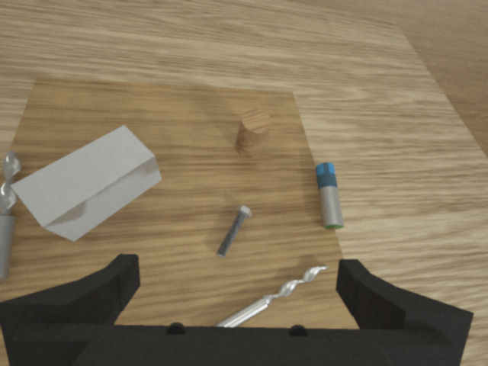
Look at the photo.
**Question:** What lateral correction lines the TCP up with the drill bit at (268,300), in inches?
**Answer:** 0.8 to the right

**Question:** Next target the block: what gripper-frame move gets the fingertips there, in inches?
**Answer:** 4.0 to the left, 1.4 up, 1.8 forward

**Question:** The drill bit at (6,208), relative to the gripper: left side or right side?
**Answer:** left

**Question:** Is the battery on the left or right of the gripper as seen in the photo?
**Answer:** right

